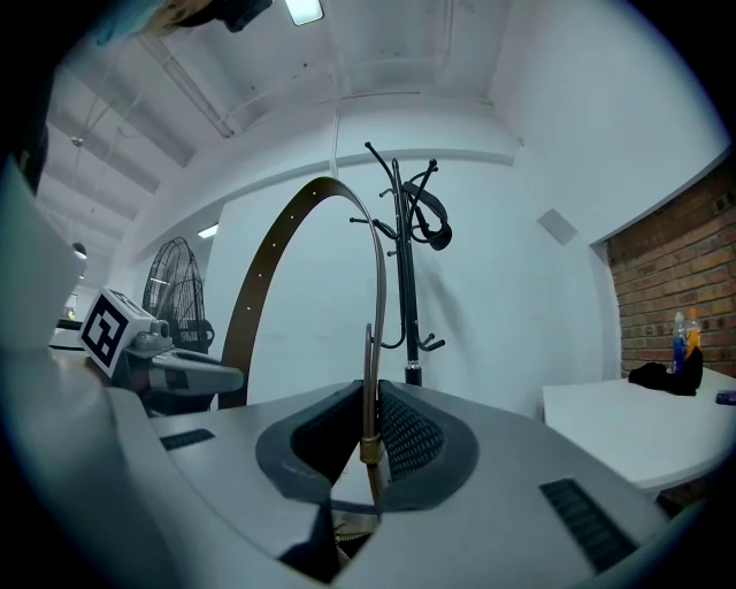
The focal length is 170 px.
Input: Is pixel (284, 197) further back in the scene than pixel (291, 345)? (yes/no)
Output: Yes
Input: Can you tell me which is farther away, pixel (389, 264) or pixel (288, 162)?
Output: pixel (288, 162)
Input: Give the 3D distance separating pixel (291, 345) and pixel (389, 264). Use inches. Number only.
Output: 24.8
